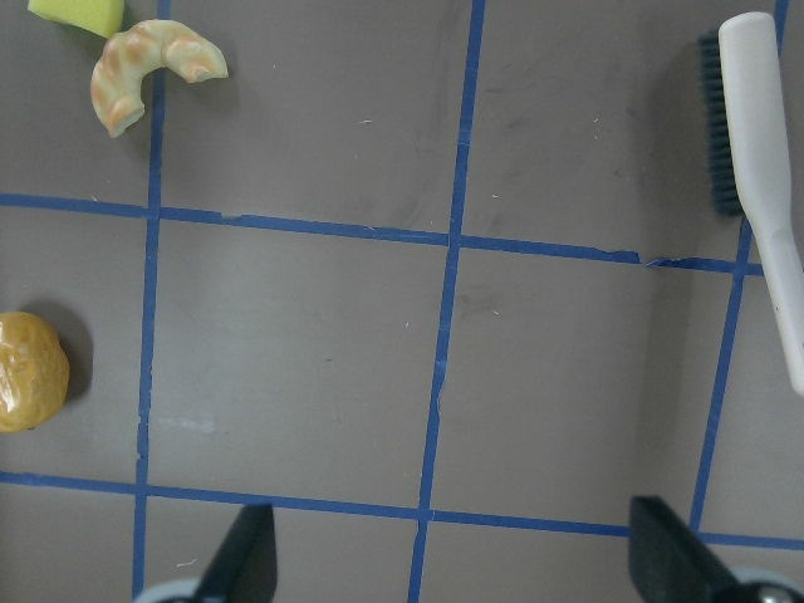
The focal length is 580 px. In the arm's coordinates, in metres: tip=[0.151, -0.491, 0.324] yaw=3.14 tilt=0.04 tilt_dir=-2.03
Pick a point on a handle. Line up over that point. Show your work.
Handle: pixel (776, 245)
Where the gripper would land: (416, 344)
Error right in the picture ~ 0.255 m
Error up in the picture ~ 0.074 m
Picture right, in the arm's axes = (cos(yaw), sin(yaw)) = (cos(3.14), sin(3.14)) = (-1.000, 0.002)
Picture up, in the arm's axes = (-sin(yaw), cos(yaw)) = (-0.002, -1.000)
Move = error right * picture right + error up * picture up = 0.255 * (-1.000, 0.002) + 0.074 * (-0.002, -1.000) = (-0.255, -0.073) m
New position = tip + move = (0.151, -0.491) + (-0.255, -0.073) = (-0.104, -0.564) m
Length of the move = sqrt((-0.255)**2 + (-0.073)**2) = 0.265 m
Lined up already (within 0.02 m)? 0.265 >= 0.02, so no
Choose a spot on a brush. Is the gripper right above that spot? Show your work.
Brush: pixel (749, 156)
Where the gripper would land: (416, 344)
Error right in the picture ~ 0.242 m
Error up in the picture ~ 0.139 m
Picture right, in the arm's axes = (cos(yaw), sin(yaw)) = (cos(3.14), sin(3.14)) = (-1.000, 0.002)
Picture up, in the arm's axes = (-sin(yaw), cos(yaw)) = (-0.002, -1.000)
Move = error right * picture right + error up * picture up = 0.242 * (-1.000, 0.002) + 0.139 * (-0.002, -1.000) = (-0.242, -0.139) m
New position = tip + move = (0.151, -0.491) + (-0.242, -0.139) = (-0.091, -0.630) m
Length of the move = sqrt((-0.242)**2 + (-0.139)**2) = 0.279 m
Lined up (within 0.02 m)? 0.279 >= 0.02, so no
